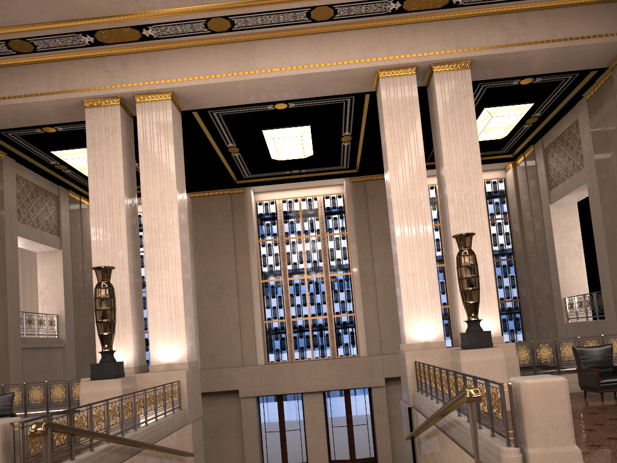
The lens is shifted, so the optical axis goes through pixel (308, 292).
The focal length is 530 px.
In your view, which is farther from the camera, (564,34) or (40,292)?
(40,292)

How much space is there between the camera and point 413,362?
9418mm

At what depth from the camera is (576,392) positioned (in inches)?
367

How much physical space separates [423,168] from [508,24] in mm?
3143

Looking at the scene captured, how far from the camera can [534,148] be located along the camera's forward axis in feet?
50.1

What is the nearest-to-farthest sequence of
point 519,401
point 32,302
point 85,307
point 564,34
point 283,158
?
1. point 519,401
2. point 564,34
3. point 283,158
4. point 85,307
5. point 32,302

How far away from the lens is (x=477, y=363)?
8063 millimetres

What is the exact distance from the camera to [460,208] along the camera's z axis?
990cm

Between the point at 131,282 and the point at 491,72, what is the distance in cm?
828

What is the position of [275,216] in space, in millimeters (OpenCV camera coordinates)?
(-1107, -2525, 17566)

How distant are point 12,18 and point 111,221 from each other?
12.5 feet

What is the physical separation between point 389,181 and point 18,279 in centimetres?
918

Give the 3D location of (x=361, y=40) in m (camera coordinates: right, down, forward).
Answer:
(1.00, -4.79, 10.10)

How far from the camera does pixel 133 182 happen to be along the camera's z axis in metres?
10.8

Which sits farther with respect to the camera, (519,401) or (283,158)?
(283,158)

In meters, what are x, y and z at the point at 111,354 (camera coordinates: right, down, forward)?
(-3.21, 1.01, 8.65)

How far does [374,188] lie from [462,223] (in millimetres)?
7273

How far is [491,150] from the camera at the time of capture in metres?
15.9

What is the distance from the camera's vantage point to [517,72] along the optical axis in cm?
1076

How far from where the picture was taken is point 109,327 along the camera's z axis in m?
8.63

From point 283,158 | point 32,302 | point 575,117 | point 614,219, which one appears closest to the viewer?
point 614,219

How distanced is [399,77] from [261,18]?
110 inches

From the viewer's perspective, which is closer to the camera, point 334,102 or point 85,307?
point 334,102
